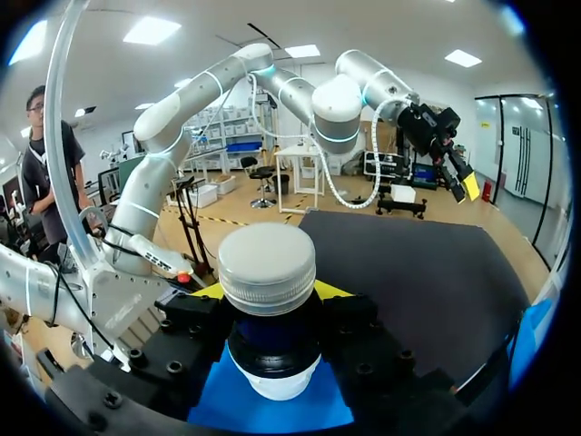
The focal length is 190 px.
camera depth of the spot at x=236, y=93	3.83 m
the spot at x=189, y=112 / the spot at x=192, y=319 distance	0.49 m
the spot at x=192, y=319 depth (from camera)	0.07 m
the spot at x=221, y=197 camera depth	2.92 m
the spot at x=189, y=112 range from camera	0.40 m
nearer item, the spot at x=423, y=209 vs the spot at x=347, y=133	the spot at x=347, y=133
distance from the spot at x=347, y=133 to the spot at x=315, y=63	4.21 m
